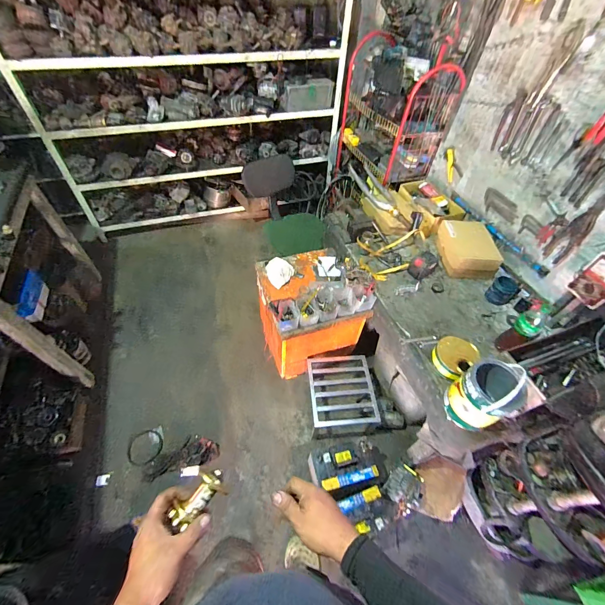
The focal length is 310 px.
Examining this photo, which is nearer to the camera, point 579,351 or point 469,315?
point 579,351

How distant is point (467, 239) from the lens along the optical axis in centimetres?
142.9

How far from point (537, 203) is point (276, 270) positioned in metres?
1.18

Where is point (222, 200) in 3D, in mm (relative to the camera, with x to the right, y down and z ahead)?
(-630, -803, 2430)

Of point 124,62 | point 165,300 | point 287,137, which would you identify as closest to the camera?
point 124,62

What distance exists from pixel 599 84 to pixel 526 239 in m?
0.57

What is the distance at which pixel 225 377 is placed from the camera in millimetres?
1679

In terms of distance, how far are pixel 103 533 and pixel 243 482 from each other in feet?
1.88

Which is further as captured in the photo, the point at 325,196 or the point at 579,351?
the point at 325,196

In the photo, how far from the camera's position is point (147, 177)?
2.10 meters

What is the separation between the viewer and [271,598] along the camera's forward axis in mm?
343

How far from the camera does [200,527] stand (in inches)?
17.95

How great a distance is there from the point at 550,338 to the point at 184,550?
54.50 inches

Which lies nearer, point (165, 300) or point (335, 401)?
point (335, 401)

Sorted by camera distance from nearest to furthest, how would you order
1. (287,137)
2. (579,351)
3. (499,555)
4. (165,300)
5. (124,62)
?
1. (579,351)
2. (499,555)
3. (124,62)
4. (165,300)
5. (287,137)

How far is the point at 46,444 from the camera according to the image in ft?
4.07

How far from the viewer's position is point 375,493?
3.981 ft

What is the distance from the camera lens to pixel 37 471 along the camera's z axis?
1.21 metres

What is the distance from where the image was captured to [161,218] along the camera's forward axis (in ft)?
7.57

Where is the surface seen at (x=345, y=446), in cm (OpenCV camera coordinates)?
(19.3, 64.0, 137.1)

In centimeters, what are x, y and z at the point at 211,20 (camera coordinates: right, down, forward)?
(-49.1, -151.9, 165.7)

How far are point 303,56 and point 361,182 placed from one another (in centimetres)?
85.8

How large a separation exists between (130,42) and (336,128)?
4.173 feet
